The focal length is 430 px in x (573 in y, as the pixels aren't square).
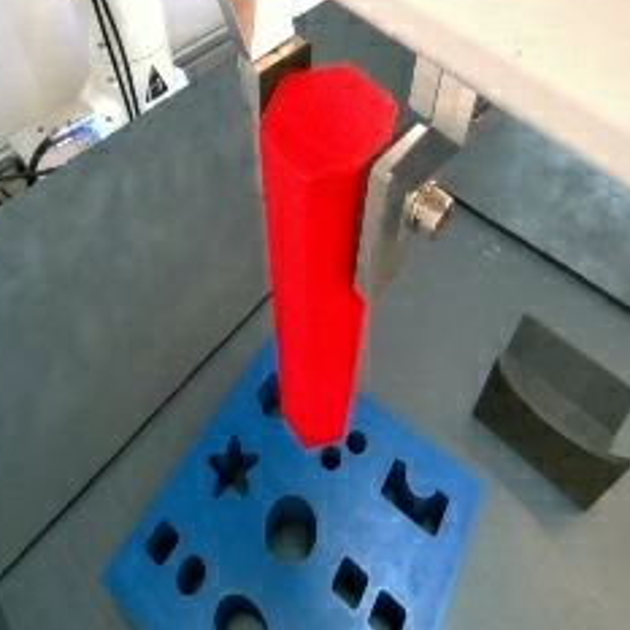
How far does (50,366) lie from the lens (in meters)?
0.387

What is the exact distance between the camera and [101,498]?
405 millimetres

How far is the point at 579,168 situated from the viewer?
554mm

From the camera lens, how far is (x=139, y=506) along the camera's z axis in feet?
1.324

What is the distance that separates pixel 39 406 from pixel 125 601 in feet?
0.535

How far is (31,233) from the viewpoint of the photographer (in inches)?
14.91

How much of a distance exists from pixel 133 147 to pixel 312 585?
362 millimetres

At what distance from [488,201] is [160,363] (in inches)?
18.41

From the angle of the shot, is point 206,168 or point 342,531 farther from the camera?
point 206,168

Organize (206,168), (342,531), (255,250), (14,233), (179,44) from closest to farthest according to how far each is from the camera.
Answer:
(342,531) → (14,233) → (206,168) → (255,250) → (179,44)

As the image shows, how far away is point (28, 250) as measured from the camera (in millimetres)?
377

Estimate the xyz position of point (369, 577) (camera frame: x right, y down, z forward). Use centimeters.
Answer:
(4.2, 15.3, 33.2)

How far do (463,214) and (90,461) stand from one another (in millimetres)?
532

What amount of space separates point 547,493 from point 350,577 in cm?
21.1

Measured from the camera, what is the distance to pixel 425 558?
34.0 centimetres

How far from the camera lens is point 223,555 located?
0.336 meters

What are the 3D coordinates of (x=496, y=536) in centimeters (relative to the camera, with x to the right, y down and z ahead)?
(16.8, 15.4, 39.9)

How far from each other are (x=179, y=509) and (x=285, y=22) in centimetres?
31.0

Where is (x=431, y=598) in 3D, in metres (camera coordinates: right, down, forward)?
(0.088, 0.162, 0.326)

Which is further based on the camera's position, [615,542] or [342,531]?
[615,542]

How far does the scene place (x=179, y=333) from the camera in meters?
0.463

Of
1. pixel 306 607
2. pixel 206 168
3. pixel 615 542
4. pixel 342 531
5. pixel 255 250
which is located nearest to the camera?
pixel 306 607

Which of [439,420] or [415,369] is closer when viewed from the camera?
[439,420]
